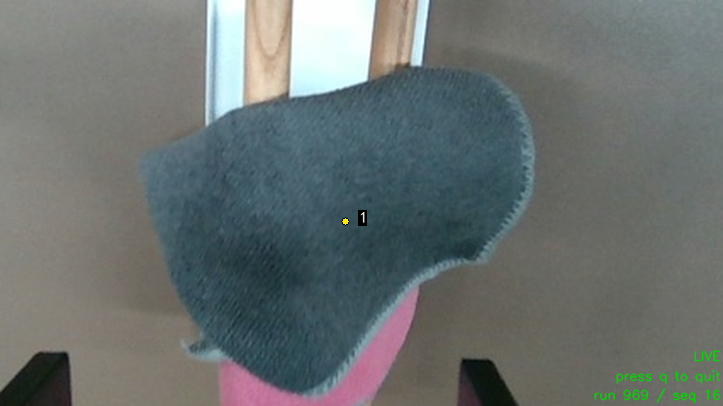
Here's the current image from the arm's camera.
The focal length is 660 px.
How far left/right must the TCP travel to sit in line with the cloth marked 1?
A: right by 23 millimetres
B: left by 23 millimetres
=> A
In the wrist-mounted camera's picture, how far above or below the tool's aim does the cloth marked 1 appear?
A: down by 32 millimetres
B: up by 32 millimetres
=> B
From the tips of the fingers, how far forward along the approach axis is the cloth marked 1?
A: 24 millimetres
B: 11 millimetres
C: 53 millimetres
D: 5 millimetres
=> C
